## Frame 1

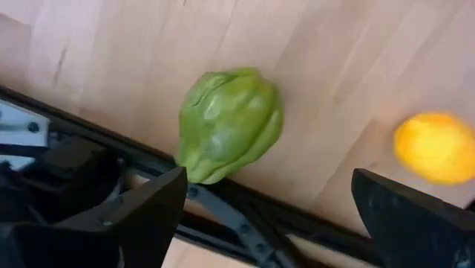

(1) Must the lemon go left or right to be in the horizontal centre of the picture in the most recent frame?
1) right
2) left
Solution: 2
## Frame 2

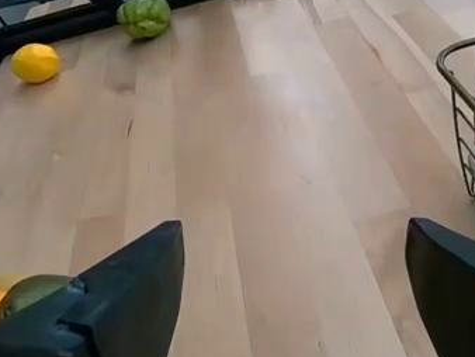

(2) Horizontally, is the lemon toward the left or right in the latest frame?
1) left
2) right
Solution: 1
